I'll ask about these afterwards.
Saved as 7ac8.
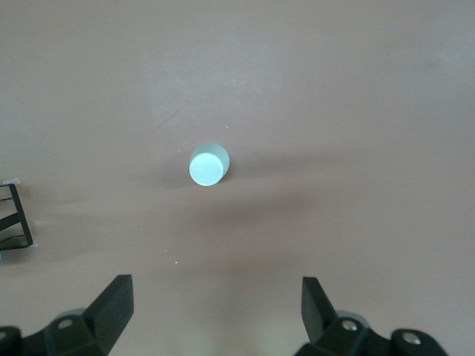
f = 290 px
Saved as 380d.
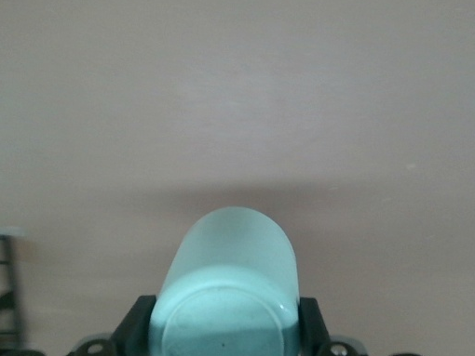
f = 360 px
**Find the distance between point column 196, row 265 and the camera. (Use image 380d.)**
Approximately 13 cm.

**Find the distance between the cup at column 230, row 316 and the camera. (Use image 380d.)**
Approximately 12 cm.

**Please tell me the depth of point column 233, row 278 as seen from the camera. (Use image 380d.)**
Approximately 12 cm.

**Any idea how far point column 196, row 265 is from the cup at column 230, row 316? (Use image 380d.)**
Approximately 2 cm.

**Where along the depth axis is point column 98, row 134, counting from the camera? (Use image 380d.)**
Approximately 38 cm.

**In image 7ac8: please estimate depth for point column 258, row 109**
Approximately 54 cm.

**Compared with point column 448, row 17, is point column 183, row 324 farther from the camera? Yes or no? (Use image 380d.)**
No.

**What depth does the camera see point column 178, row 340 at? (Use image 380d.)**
Approximately 12 cm.

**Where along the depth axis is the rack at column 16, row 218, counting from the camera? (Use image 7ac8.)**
Approximately 55 cm.

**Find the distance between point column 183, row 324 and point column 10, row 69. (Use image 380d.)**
Approximately 36 cm.

